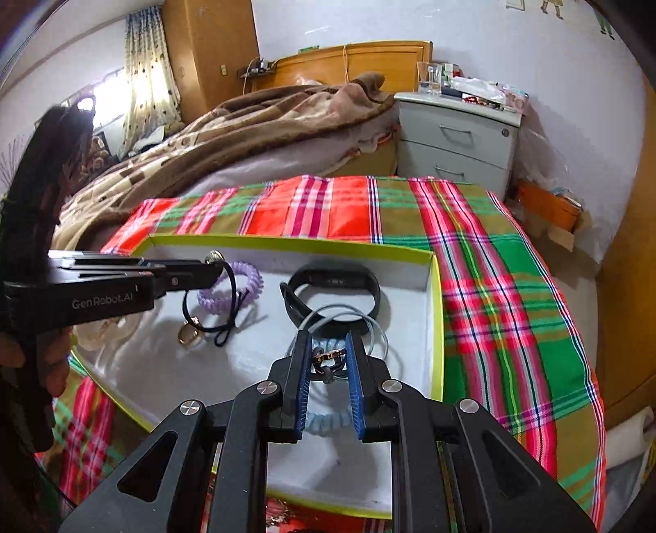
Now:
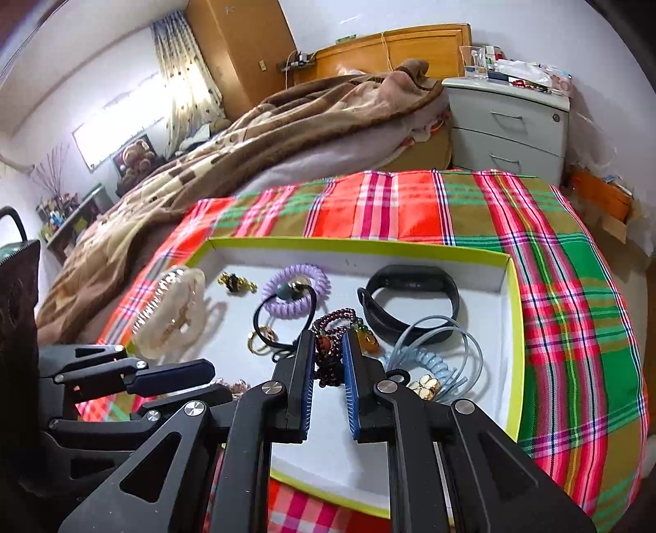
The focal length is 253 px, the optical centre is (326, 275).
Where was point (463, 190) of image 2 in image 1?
[397, 194]
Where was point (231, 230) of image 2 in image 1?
[172, 229]
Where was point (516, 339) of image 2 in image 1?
[437, 330]
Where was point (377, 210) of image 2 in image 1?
[309, 211]
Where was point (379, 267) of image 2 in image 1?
[304, 263]
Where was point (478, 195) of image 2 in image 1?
[411, 199]
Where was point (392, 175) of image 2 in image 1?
[328, 180]
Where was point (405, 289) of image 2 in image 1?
[328, 285]
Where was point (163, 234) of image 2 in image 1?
[109, 233]
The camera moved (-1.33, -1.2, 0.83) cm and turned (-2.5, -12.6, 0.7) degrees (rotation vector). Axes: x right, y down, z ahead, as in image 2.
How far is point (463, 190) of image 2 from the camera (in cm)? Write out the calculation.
Same point in image 1: (397, 194)
Lens distortion: too large to triangulate
Depth ≈ 23.1 cm
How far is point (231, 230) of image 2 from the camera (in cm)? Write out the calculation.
Same point in image 1: (172, 229)
Lens distortion: too large to triangulate
Depth ≈ 31.0 cm
